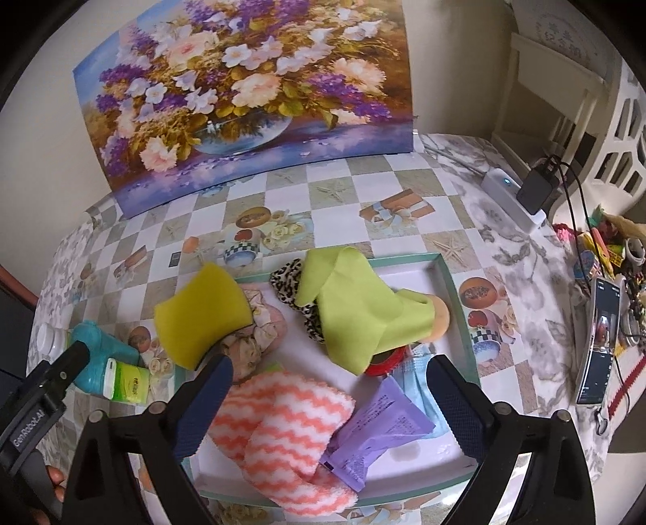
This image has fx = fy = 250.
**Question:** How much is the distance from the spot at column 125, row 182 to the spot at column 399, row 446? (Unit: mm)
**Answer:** about 601 mm

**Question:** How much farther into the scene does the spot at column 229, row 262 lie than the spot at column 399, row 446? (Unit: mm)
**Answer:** about 116 mm

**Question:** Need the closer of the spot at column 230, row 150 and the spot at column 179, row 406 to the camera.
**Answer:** the spot at column 179, row 406

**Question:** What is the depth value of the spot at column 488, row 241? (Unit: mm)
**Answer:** about 278 mm

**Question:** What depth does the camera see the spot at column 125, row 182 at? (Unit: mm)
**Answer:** about 337 mm

